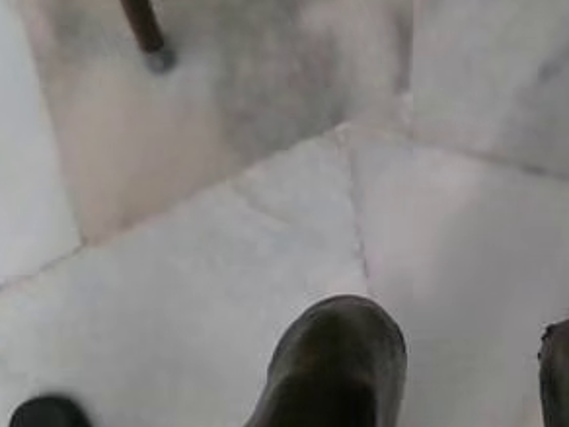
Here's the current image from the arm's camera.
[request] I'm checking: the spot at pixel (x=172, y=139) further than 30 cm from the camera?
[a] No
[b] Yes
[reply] [b] Yes
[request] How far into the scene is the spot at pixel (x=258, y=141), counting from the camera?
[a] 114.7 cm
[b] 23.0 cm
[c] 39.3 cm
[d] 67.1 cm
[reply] [d] 67.1 cm
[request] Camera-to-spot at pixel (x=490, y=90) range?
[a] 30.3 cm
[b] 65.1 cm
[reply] [b] 65.1 cm
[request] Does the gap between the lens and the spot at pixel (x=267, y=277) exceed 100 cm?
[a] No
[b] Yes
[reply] [a] No
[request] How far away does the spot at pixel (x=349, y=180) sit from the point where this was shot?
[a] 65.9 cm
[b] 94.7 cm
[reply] [a] 65.9 cm
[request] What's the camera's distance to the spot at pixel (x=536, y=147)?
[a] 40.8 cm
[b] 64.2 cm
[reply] [b] 64.2 cm
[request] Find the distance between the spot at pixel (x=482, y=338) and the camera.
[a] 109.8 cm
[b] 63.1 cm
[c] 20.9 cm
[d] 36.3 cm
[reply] [b] 63.1 cm
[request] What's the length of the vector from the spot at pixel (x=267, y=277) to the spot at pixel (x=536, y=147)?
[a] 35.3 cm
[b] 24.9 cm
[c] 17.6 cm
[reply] [b] 24.9 cm
